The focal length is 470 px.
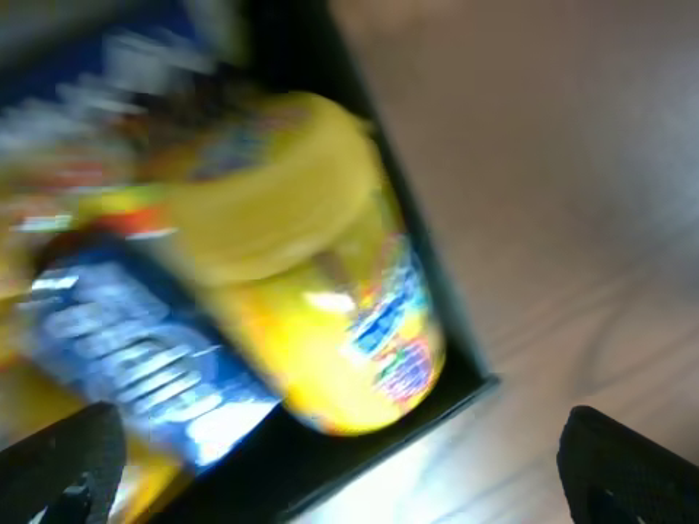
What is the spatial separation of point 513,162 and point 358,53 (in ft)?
0.296

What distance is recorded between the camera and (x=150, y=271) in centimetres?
13.5

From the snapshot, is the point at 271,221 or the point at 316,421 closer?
the point at 271,221

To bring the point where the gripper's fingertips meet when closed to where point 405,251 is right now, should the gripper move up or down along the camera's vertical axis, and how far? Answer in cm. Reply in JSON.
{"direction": "up", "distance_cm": 3.7}

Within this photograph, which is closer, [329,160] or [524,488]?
[329,160]

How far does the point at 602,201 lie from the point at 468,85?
0.324 ft

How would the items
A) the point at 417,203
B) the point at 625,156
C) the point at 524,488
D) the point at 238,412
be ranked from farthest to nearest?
1. the point at 524,488
2. the point at 625,156
3. the point at 417,203
4. the point at 238,412

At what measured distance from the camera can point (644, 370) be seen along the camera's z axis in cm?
28.7

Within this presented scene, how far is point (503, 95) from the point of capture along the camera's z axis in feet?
0.719

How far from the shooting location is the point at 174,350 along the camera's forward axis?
0.143m

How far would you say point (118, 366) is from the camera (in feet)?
0.452

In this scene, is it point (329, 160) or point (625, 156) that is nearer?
point (329, 160)

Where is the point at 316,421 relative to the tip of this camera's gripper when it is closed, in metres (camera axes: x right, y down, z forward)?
(-0.007, 0.014, 0.048)

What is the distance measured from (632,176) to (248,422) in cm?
22.8

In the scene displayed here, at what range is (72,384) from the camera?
132 millimetres

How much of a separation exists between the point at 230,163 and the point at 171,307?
0.171 feet

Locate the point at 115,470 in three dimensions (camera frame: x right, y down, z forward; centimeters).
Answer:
(-4.7, 4.2, 9.3)

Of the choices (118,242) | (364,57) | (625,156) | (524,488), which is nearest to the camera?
(118,242)

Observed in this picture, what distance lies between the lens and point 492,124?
0.221m

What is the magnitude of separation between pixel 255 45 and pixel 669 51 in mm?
218

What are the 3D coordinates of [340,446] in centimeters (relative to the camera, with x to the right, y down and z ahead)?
(-0.3, 6.1, 15.6)

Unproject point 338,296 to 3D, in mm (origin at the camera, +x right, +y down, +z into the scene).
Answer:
(-3, 9, 119)

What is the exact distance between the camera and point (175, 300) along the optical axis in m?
0.140

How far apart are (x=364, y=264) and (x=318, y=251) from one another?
1.3 cm

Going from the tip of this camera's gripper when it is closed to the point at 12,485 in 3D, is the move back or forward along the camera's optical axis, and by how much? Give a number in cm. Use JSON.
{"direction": "back", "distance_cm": 3.1}

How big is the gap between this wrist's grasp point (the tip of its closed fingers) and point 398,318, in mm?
44

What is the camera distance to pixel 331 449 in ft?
0.512
